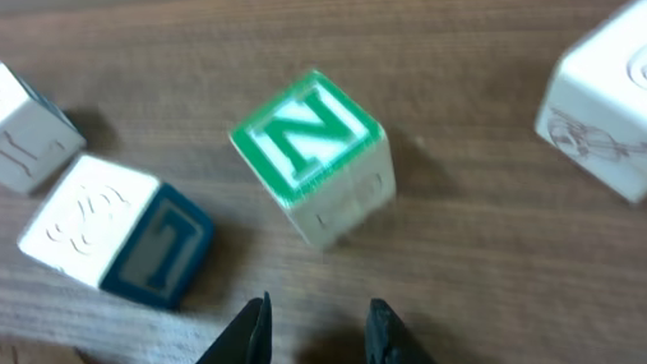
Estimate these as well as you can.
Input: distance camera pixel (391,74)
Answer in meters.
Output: About 0.142 m from the camera.
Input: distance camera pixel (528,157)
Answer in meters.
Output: About 0.116 m from the camera.
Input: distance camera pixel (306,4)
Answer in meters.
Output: About 0.170 m from the camera.
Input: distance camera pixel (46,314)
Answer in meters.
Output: About 0.127 m from the camera.
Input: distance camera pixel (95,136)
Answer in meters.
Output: About 0.161 m from the camera.
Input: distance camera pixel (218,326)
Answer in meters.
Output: About 0.113 m from the camera.
